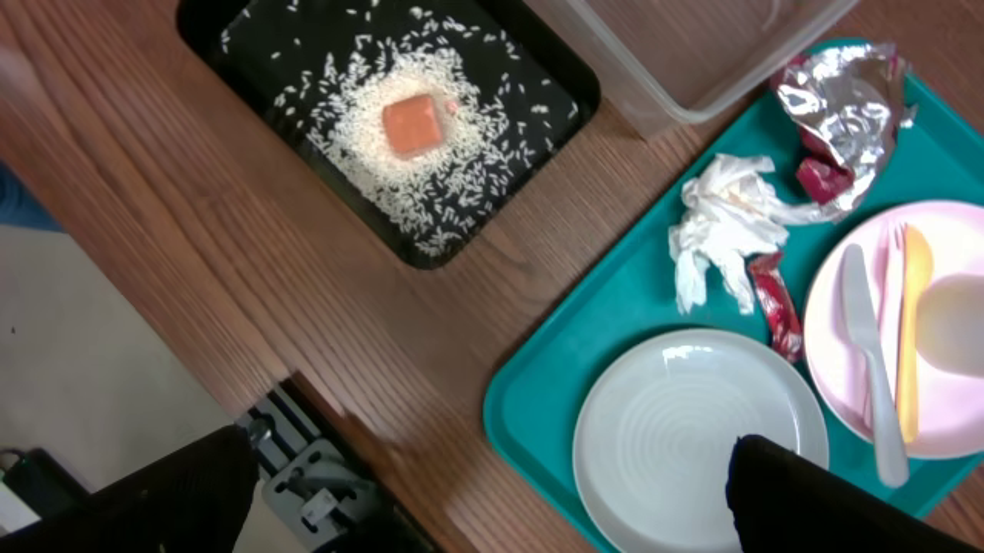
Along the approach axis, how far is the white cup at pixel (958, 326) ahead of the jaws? 23.4 cm
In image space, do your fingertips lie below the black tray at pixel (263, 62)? yes
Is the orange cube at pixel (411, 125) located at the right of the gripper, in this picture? no
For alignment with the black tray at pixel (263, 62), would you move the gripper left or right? left
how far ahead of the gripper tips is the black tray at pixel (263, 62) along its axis 35.0 cm
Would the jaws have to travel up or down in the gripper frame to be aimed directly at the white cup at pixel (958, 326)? down
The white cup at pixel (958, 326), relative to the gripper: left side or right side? right
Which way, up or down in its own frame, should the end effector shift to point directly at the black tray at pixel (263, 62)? up
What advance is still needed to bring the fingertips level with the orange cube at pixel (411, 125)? 30.0 cm
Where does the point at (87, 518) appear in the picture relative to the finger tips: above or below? below
